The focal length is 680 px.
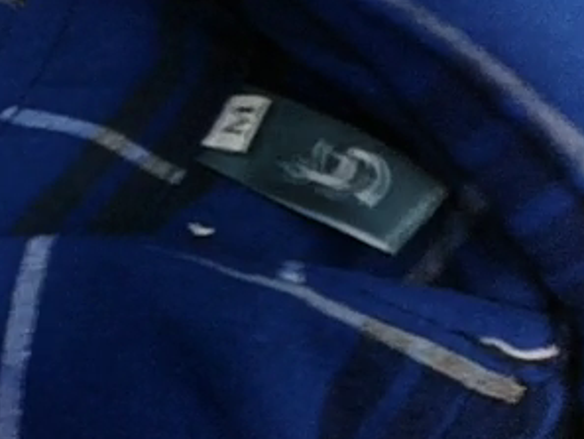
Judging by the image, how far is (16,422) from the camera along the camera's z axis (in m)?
0.07

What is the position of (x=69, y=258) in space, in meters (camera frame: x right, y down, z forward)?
(-0.026, 0.005, 0.076)

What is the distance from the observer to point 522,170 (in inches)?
3.05

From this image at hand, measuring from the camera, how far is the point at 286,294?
7.9 centimetres

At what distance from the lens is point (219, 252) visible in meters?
0.08

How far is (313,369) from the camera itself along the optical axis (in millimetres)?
77

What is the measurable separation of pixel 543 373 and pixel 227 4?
68 mm

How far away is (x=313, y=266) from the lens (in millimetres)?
84

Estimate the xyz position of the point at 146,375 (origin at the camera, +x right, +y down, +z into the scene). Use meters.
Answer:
(-0.016, 0.018, 0.074)

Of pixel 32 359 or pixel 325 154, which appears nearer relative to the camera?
pixel 32 359

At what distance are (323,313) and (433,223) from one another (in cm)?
2.1

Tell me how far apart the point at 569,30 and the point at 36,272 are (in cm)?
6.6

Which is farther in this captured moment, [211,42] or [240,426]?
[211,42]

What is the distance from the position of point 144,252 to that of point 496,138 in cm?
4.3

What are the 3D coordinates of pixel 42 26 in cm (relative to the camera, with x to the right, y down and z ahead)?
(-3.8, -3.0, 9.7)

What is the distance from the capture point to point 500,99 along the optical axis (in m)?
0.07

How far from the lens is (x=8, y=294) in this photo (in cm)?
7.3

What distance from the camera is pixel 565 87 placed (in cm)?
6.9

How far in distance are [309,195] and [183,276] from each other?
2.1 centimetres
